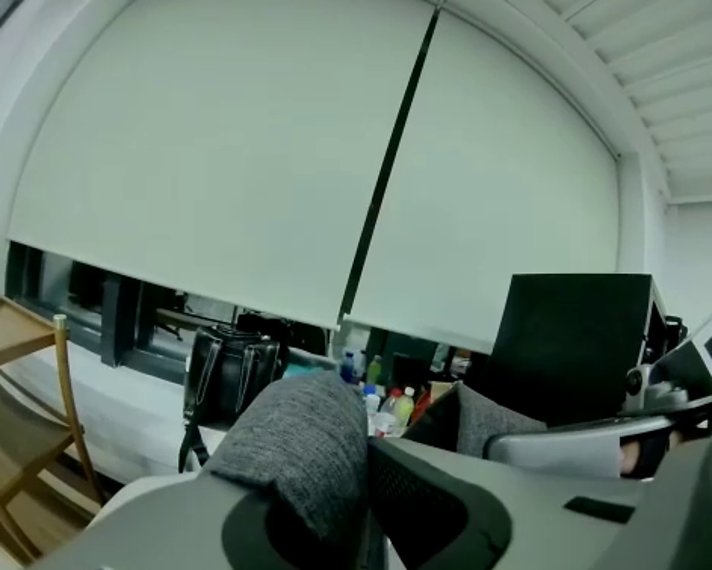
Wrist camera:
1. Any idea how far pixel (251, 383) is from pixel (473, 177) in inches? Leave out the unit.
40.1
2. What is the depth value of pixel (251, 383) in inches? Leave out the unit.
21.5
3. Of pixel (537, 280) and pixel (345, 241), which sits deeper in the scene?
pixel (345, 241)
4. what's the real distance pixel (345, 241) to pixel (356, 115)
Answer in inches. Leave out the unit.
17.4
5. i need the depth for pixel (473, 177)
Answer in inches. Leave out the unit.
31.0
6. Could you estimate how far pixel (489, 207) is from the camera in inches? Leave out the unit.
31.5
